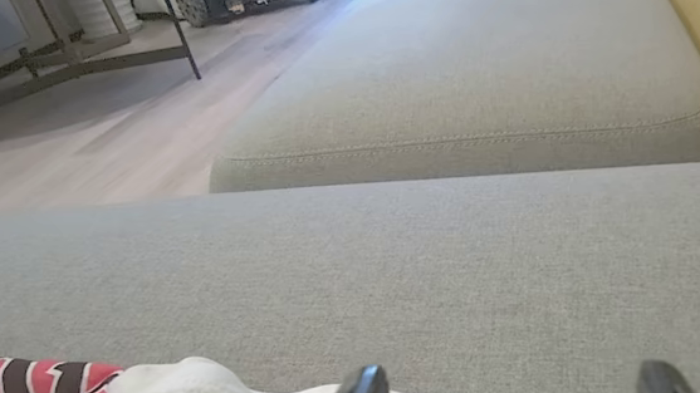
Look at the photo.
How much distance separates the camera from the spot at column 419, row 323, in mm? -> 291 mm
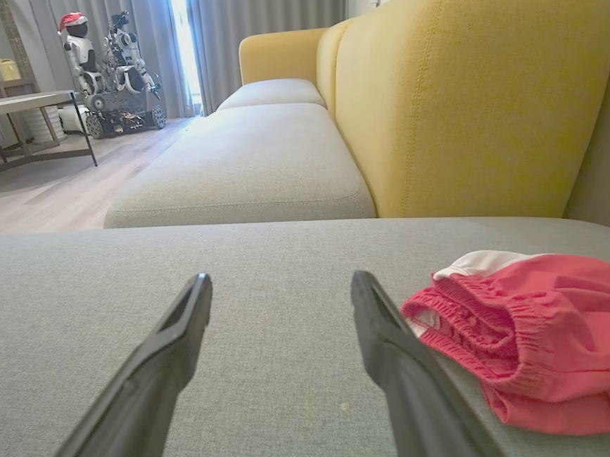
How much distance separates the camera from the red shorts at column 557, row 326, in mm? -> 211 mm
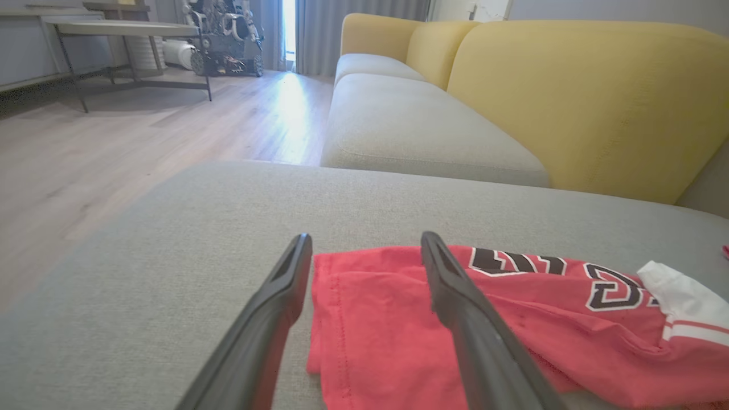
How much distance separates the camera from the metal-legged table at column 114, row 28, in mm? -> 1420 mm
